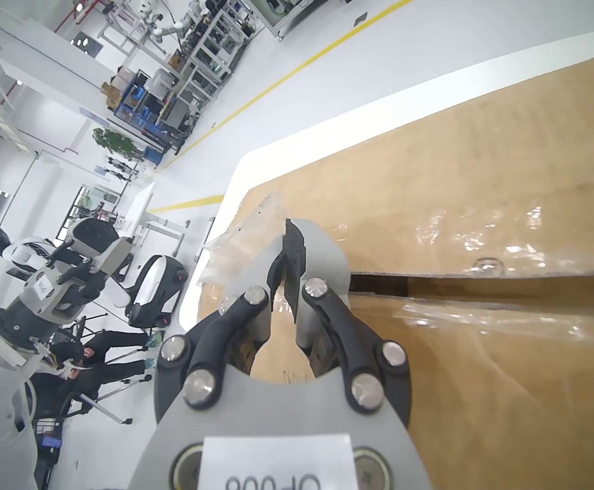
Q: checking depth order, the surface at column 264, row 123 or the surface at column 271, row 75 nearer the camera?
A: surface at column 264, row 123
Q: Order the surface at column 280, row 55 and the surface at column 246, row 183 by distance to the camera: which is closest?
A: surface at column 246, row 183
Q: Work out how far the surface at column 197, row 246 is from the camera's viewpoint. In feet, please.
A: 7.4
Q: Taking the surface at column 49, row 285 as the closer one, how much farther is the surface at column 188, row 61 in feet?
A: 12.1
